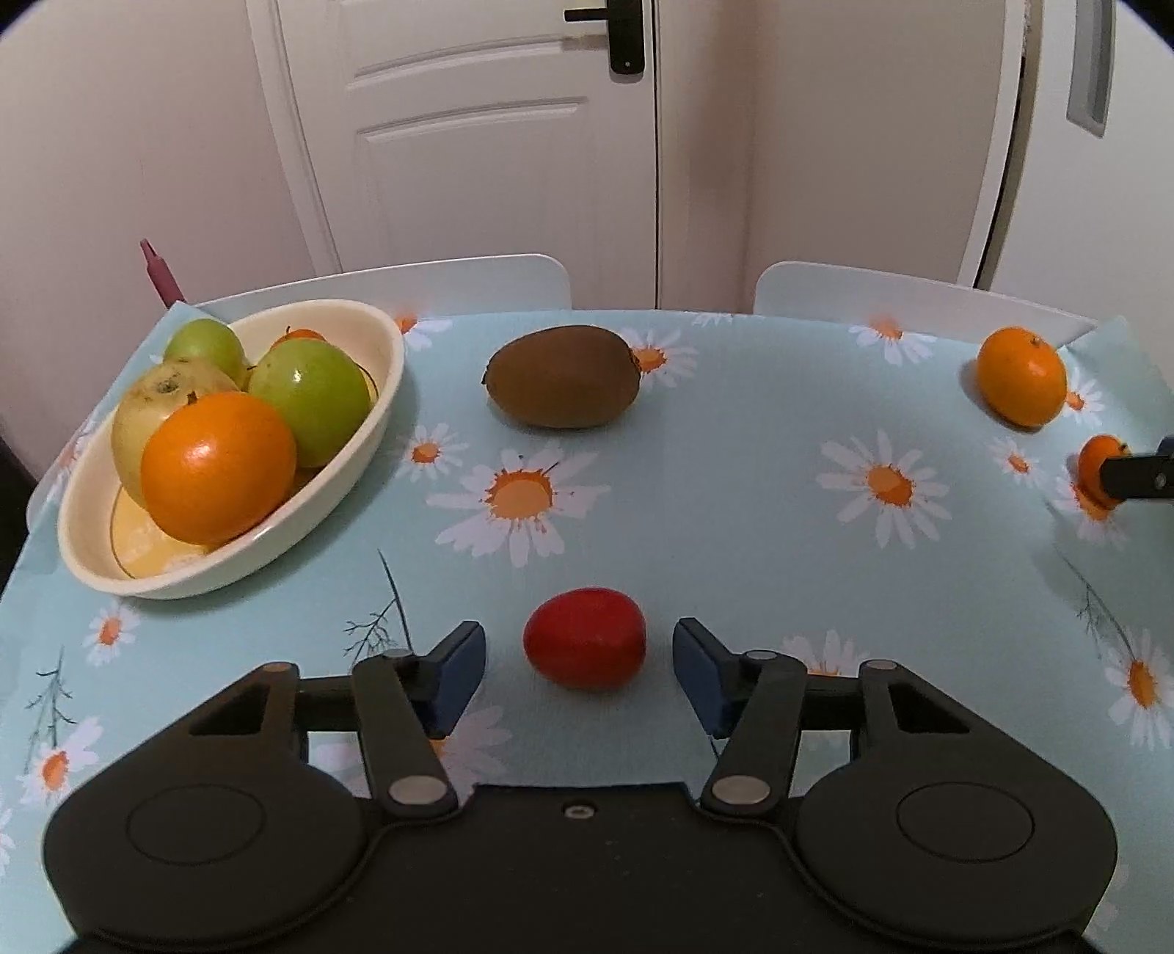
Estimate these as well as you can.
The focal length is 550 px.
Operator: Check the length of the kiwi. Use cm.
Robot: It measures roughly 7 cm.
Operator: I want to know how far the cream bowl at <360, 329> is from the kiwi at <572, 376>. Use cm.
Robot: I'd say 13 cm.
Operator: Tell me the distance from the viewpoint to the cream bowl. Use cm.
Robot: Approximately 26 cm.
